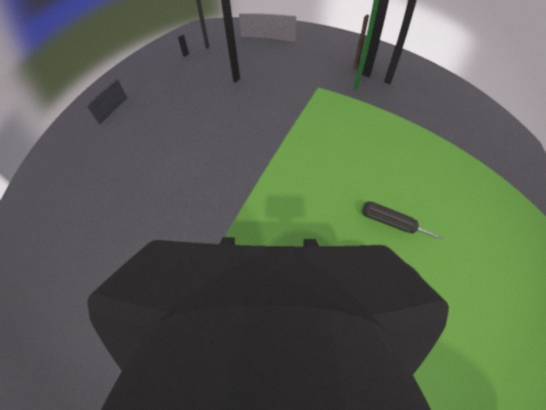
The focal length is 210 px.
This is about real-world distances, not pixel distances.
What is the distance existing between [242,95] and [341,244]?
1.86 meters

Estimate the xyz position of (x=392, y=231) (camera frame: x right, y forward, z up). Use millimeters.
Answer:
(149, 235, -32)

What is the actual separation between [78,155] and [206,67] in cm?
176.0

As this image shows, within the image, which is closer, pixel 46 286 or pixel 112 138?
pixel 46 286

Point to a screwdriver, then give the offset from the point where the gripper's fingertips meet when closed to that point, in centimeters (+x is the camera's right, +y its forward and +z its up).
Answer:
[392,218], offset (14.3, 7.9, 1.2)

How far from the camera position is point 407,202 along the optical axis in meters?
0.25

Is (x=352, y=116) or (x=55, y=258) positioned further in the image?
(x=55, y=258)

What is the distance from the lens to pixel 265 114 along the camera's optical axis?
158.7cm

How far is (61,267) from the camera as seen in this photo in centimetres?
99.3

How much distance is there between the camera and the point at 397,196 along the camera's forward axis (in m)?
0.26

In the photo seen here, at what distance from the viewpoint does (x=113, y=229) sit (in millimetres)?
1145

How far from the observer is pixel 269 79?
6.124ft

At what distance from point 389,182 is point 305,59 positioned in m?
2.52

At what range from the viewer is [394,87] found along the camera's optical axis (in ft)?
6.12

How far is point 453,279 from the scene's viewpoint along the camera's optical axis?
0.20m

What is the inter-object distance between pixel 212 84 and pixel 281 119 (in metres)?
0.94

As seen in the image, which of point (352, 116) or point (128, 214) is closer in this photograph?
point (352, 116)

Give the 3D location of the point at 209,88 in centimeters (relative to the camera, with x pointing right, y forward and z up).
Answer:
(-62.8, 182.8, 115.1)
